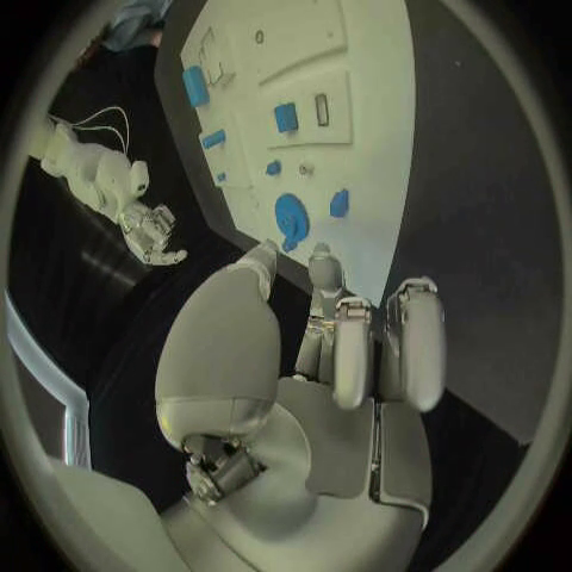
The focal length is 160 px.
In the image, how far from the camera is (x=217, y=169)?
0.947 ft

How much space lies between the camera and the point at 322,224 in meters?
0.207

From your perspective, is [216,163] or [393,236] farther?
[216,163]

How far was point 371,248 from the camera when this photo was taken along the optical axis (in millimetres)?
172

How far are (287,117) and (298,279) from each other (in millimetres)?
256

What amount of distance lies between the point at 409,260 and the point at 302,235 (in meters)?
0.143

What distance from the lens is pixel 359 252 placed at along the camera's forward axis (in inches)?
7.39

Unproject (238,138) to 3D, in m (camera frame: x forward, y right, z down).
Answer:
(0.202, -0.076, -0.182)

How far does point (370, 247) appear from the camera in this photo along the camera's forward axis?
0.172 meters

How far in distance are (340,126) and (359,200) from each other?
0.205 ft

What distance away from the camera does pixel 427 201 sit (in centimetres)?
10.0

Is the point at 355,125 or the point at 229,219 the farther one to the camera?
the point at 229,219

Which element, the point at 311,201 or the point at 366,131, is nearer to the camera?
the point at 366,131

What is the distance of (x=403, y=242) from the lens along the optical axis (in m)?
0.139

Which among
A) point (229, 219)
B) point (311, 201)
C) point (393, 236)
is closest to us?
point (393, 236)

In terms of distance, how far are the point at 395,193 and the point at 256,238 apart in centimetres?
30.7

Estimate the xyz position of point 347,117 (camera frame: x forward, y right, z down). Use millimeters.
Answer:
(101, 49, -113)

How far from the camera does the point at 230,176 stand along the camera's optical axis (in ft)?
0.899

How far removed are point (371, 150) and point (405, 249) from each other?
0.087 metres

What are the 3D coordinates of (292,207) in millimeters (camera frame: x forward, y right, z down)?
(207, 5, -84)

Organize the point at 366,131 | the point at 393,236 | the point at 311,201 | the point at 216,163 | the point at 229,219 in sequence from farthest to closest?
the point at 229,219 → the point at 216,163 → the point at 311,201 → the point at 393,236 → the point at 366,131

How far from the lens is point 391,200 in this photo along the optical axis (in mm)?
124

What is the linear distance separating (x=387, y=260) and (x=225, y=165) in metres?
0.299
